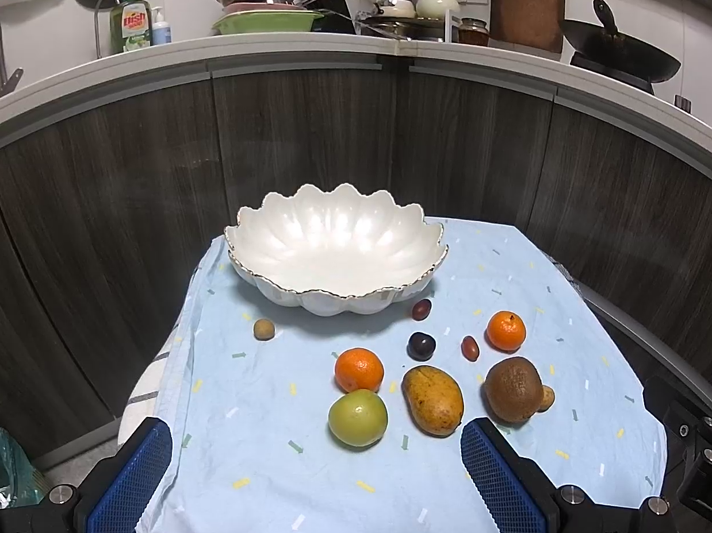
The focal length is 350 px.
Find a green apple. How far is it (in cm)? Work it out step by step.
Position in the image: (356, 417)
Edges: (334, 435), (383, 402)
Size in the image = √((383 − 334)² + (435 − 402)²) = 59 px
Real size ≈ 4.7 cm
Distance from the camera = focal length × real size ÷ size in the image = 350 × 4.7 ÷ 59 = 27.9 cm
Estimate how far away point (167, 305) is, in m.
0.666
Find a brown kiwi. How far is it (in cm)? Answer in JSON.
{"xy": [513, 389], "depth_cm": 27.2}
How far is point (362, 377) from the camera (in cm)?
30.6
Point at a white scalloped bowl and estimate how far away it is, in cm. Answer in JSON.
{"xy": [341, 249], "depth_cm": 52.1}
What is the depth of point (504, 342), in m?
0.348
